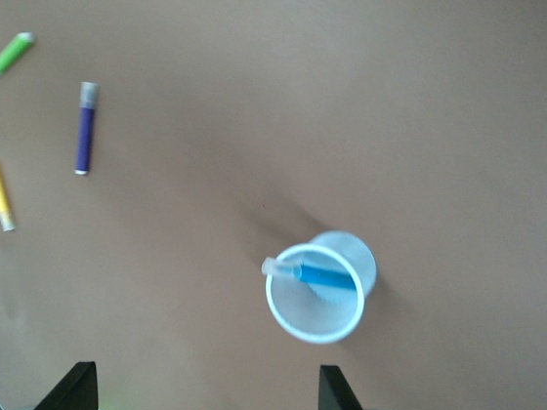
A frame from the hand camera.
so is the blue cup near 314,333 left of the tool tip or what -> Nope.
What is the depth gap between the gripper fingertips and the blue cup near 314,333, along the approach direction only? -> 18 cm.
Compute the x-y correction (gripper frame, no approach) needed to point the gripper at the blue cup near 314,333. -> 8 cm right and 5 cm down.
